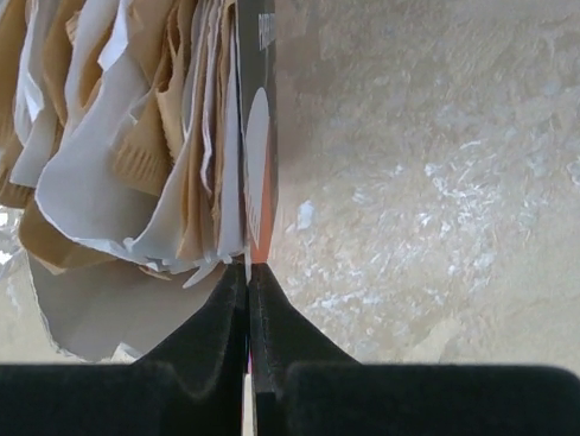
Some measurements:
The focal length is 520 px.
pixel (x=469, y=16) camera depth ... 24.9 centimetres
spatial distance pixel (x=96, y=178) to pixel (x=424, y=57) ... 17.7 centimetres
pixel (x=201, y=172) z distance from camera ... 14.0 centimetres
